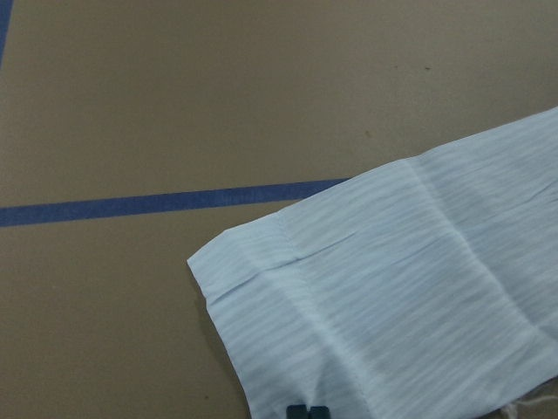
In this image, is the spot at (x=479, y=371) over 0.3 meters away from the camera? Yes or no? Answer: no
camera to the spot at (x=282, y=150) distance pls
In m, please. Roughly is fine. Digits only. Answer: 0.22
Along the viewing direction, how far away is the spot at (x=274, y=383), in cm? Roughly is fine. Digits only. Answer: 17
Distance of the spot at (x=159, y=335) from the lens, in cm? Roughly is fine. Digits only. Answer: 17
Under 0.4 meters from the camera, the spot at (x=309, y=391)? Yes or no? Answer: yes
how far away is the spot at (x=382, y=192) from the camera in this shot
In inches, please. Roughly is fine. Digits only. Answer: 8
